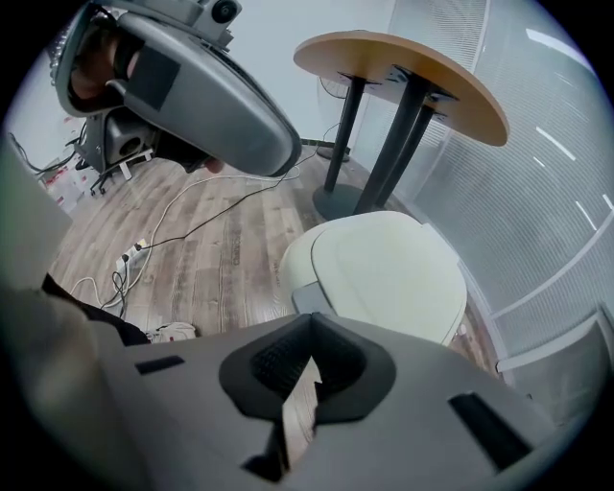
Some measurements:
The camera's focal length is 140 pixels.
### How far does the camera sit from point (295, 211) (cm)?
about 80.6 centimeters

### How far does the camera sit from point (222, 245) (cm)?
about 58.4 centimeters

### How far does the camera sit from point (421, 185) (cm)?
about 95.5 centimeters

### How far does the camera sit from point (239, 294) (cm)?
about 47.5 centimeters

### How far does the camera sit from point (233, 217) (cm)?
about 70.1 centimeters

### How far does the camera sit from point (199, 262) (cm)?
about 51.5 centimeters

